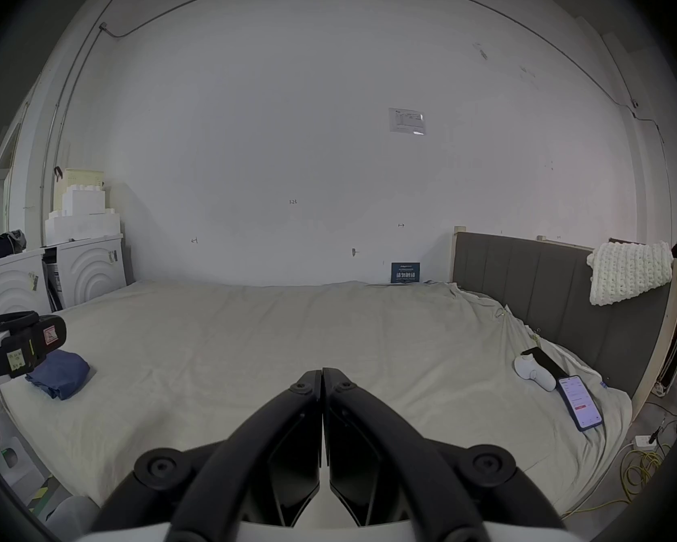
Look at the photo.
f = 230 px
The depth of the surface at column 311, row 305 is 91.6 centimeters.
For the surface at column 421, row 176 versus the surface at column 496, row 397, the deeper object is the surface at column 421, row 176.
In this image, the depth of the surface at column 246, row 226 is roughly 123.2 centimeters.
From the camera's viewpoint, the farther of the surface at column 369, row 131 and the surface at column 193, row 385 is the surface at column 369, row 131.
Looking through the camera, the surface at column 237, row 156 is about 114.8 centimeters away.
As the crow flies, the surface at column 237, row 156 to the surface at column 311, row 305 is 96.6 centimeters.
